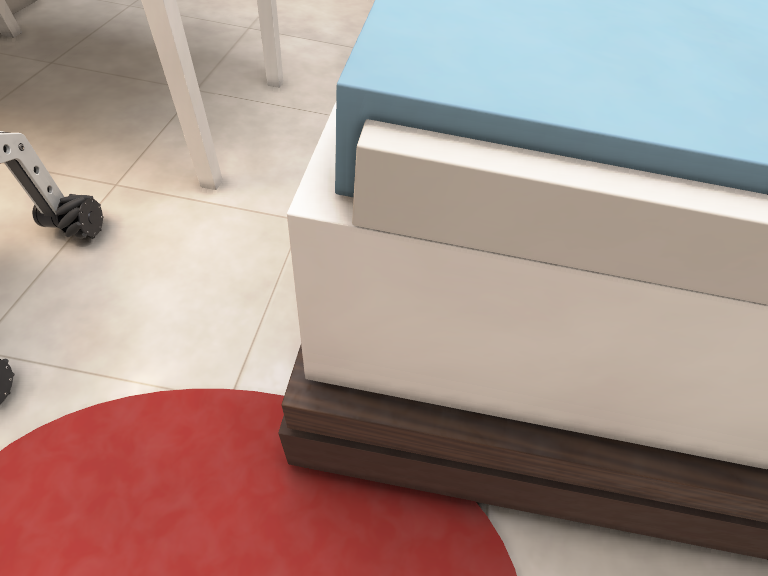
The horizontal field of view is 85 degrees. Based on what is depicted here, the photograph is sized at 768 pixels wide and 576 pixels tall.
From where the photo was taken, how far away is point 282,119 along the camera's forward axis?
53.14 inches

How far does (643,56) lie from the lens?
0.330 meters

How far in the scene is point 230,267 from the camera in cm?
98.0

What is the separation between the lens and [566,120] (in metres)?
0.260

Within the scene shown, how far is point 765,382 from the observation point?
0.387 metres

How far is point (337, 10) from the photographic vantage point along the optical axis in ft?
6.192

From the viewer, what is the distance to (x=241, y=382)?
819mm

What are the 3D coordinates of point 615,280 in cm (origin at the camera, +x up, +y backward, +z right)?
(0.6, -31.2, 17.3)

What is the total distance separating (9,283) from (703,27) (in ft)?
4.039

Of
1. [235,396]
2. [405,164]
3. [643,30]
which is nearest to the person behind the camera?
[405,164]

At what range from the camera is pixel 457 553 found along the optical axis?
26.86 inches

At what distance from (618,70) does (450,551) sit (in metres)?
0.704

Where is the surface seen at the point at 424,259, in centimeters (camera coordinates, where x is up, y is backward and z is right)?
(2.2, -32.8, 3.2)

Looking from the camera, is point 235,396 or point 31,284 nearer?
point 235,396

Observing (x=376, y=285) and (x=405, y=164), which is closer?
(x=405, y=164)

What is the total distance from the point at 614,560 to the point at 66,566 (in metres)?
0.867

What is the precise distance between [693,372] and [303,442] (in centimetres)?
48.6

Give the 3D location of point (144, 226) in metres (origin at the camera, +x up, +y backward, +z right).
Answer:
(0.151, -1.026, -0.589)

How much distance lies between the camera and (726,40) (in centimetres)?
36.9

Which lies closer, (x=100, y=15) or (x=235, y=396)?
(x=235, y=396)

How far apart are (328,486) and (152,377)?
0.400m

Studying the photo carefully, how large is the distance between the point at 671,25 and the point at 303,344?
473mm

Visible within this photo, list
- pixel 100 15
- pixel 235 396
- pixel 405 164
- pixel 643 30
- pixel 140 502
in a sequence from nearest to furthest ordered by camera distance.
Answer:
pixel 405 164 < pixel 643 30 < pixel 140 502 < pixel 235 396 < pixel 100 15
